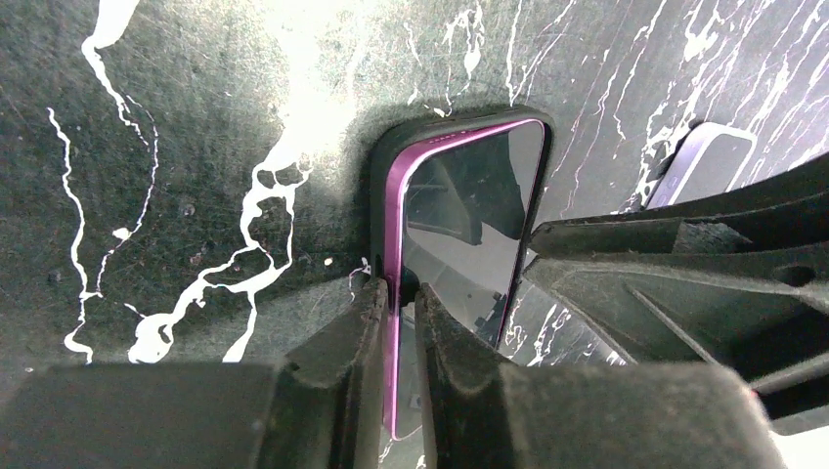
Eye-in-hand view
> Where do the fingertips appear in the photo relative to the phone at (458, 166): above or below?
Below.
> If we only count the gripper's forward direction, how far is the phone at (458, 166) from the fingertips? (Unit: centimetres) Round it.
Roughly 3 centimetres.
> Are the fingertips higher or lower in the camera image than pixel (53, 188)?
Lower.
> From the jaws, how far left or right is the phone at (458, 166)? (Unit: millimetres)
Right 20 millimetres.
